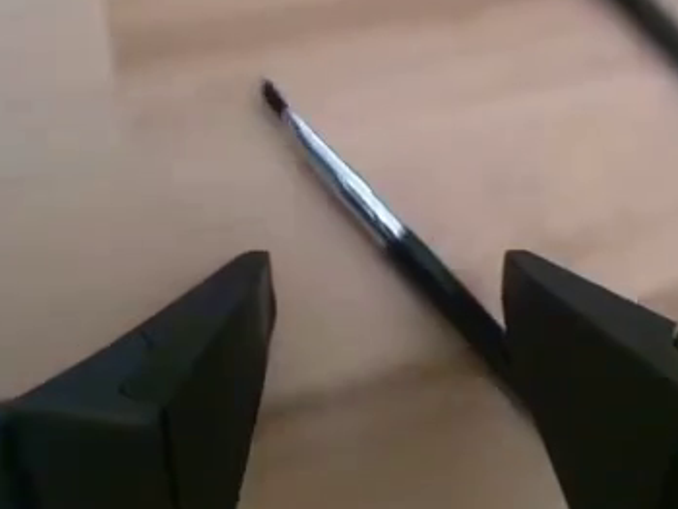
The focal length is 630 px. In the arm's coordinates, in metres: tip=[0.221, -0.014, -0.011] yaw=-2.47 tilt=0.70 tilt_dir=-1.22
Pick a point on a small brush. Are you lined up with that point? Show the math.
Small brush: at (374, 215)
Going straight down, the gripper lands at: (375, 289)
Offset right in the picture ≈ 0.001 m
Offset up in the picture ≈ 0.014 m
Picture right, in the arm's axes = (cos(yaw), sin(yaw)) = (cos(-2.47), sin(-2.47)) = (-0.783, -0.622)
Picture up, in the arm's axes = (-sin(yaw), cos(yaw)) = (0.622, -0.783)
Move = offset right × picture right + offset up × picture up = 0.001 × (-0.783, -0.622) + 0.014 × (0.622, -0.783) = (0.008, -0.012) m
New position = tip + move = (0.221, -0.014) + (0.008, -0.012) = (0.229, -0.026) m
Distance to move = √(0.008² + (-0.012)²) = 0.014 m
Lined up (within 0.02 m)? 0.014 < 0.02, so yes
